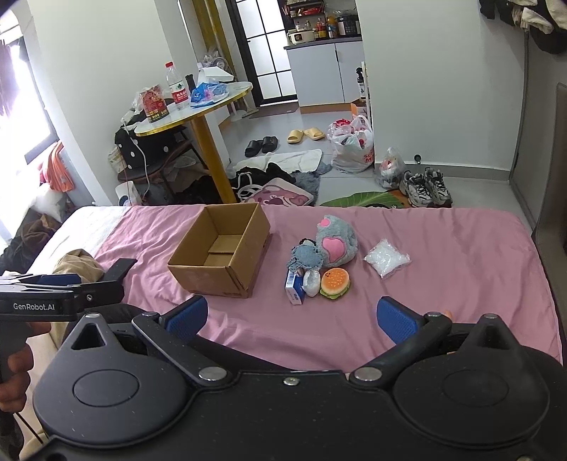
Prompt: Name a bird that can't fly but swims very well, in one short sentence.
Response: A penguin can't fly but swims very well.

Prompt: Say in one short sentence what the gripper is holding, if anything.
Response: The gripper isn't holding anything.

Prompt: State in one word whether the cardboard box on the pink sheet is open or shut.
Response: Open

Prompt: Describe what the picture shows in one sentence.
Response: A black gripper with blue pads reaches over a pink-covered surface holding a cardboard box and several small soft objects, with a cluttered room, shoes and a table behind it.

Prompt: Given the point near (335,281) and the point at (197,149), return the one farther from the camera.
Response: The point at (197,149).

